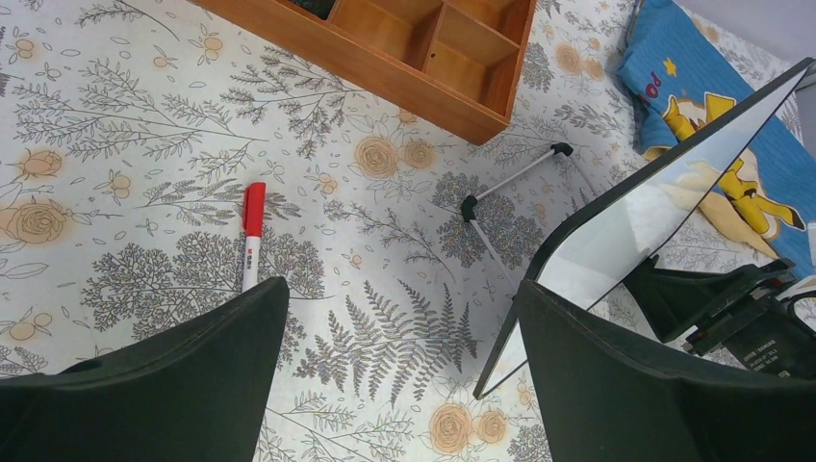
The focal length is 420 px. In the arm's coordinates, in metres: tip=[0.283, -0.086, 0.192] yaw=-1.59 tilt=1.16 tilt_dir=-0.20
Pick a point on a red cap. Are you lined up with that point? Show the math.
Red cap: at (256, 192)
Spot straight below the gripper: (313, 314)
Offset right in the picture ≈ -0.050 m
Offset up in the picture ≈ 0.087 m
Picture right, in the arm's axes = (cos(yaw), sin(yaw)) = (cos(-1.59), sin(-1.59)) = (-0.019, -1.000)
Picture up, in the arm's axes = (-sin(yaw), cos(yaw)) = (1.000, -0.019)
Move = offset right · picture right + offset up · picture up = -0.050 · (-0.019, -1.000) + 0.087 · (1.000, -0.019) = (0.088, 0.048) m
Goal = tip + move = (0.283, -0.086) + (0.088, 0.048) = (0.371, -0.038) m
Length of the move = √(0.088² + 0.048²) = 0.100 m
Lined up (within 0.02 m)? 0.100 ≥ 0.02, so no
